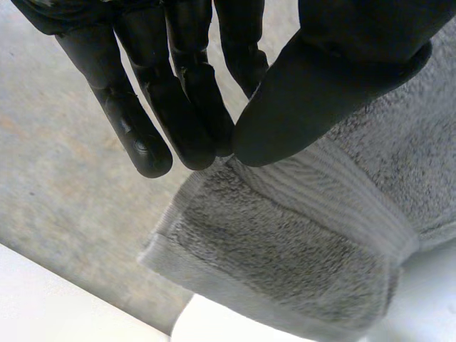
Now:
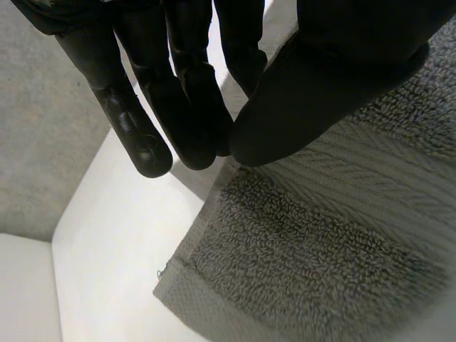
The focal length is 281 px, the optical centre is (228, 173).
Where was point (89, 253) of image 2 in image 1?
out of view
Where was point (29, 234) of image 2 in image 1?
[155, 323]
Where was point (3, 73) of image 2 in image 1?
[173, 195]
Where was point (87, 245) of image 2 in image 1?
out of view
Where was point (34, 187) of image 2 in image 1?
[168, 283]
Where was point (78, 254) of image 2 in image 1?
out of view
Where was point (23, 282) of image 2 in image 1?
out of view
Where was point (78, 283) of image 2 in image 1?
out of view
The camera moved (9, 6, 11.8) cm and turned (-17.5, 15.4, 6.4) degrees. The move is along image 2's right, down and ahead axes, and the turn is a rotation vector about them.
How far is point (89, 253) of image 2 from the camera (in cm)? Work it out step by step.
Same point in image 1: out of view, so can't triangulate
Depth by eye: about 46.6 cm
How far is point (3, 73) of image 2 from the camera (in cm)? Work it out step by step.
Same point in image 1: (173, 195)
Lens distortion: small
Without the rotation = (173, 195) rotated by (17.5, -15.4, -6.4) degrees = (84, 117)
Parallax in x = 84 - 3 = 81 px
Pixels from centre = 84 - 228 = -144 px
Depth = (focal length * move right - pixels from centre * move ahead) / parallax = (281 * 9 - (-144) * 11.8) / 81 = (2529 - (-1699.2)) / 81 = 4228.2 / 81 = 52.2 cm
